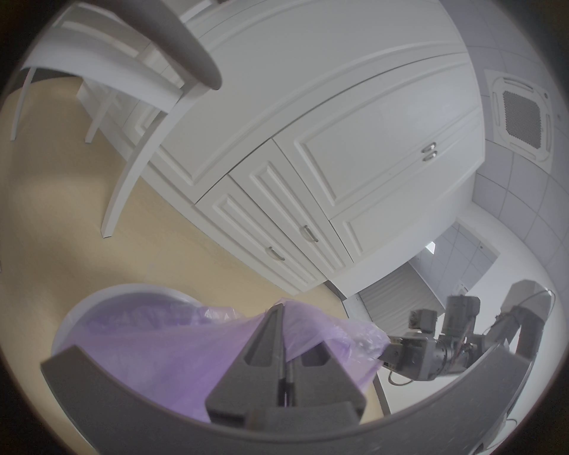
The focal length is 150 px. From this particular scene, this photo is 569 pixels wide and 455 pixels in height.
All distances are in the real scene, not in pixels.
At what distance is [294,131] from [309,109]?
0.282 ft

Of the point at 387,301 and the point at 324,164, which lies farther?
the point at 387,301

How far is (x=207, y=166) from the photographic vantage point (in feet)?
1.481

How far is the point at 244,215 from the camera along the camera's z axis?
57.4cm

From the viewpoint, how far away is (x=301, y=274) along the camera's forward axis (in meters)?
0.823

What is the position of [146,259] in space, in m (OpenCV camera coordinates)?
(-0.377, 0.088, 0.328)

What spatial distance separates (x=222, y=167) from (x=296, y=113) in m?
0.289

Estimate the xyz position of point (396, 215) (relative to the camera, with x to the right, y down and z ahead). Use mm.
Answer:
(578, -66, 687)

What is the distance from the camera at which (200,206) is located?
0.526m

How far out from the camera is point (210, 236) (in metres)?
0.618

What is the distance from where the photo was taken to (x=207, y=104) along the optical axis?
34.3 cm

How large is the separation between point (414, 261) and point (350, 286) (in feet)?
15.524

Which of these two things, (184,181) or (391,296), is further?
(391,296)

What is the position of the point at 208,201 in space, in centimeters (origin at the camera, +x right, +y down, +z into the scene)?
(-27.5, -9.7, 52.1)

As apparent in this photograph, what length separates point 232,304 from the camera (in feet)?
1.687

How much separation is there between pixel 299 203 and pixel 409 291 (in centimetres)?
644.5

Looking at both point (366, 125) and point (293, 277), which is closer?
point (366, 125)

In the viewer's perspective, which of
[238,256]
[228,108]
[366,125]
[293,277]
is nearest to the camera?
[228,108]

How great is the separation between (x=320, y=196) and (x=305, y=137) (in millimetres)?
222

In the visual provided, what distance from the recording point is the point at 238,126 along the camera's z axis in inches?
15.65

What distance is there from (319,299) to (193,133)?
4.986 ft

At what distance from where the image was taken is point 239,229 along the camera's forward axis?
1.997 feet

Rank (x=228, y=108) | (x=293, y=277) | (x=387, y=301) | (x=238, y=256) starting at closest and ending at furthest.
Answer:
(x=228, y=108) < (x=238, y=256) < (x=293, y=277) < (x=387, y=301)
